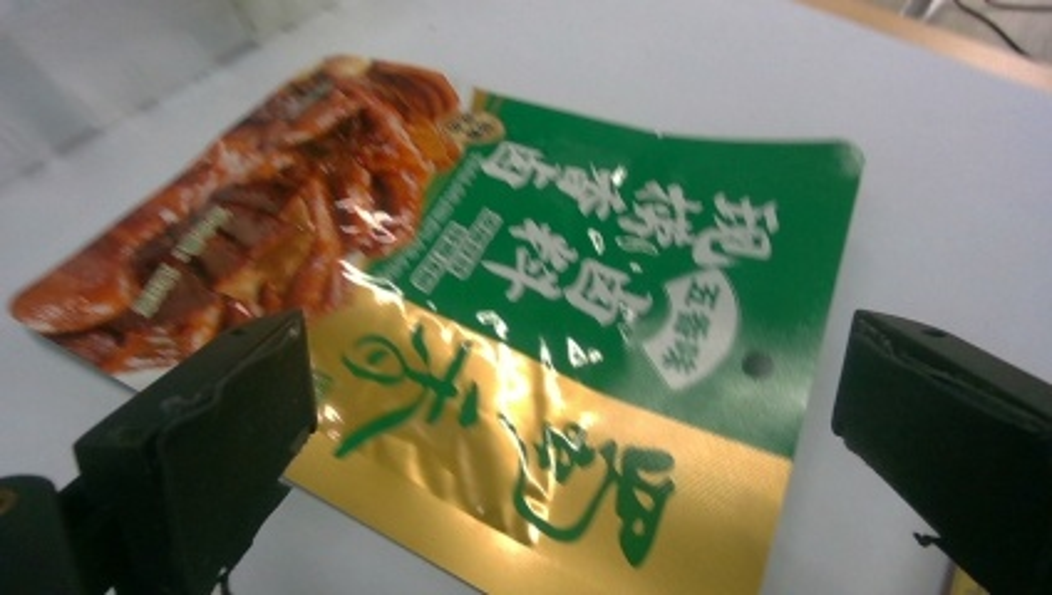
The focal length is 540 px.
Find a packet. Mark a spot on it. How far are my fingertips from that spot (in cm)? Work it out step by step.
Where the fingertips would meet: at (567, 328), depth ≈ 11.2 cm
Packet: at (554, 268), depth ≈ 17.0 cm
Forward = object depth − fingertip depth = 17.0 − 11.2 = 5.8 cm
Right of the fingertips ≈ 0.1 cm
Down from the fingertips ≈ -1.5 cm
Total distance = √(forward² + right² + down²) = √(5.8² + 0.1² + (-1.5)²) = 6.0 cm
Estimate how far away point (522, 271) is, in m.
0.170
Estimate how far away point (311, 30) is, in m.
0.260
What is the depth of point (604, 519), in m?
0.134
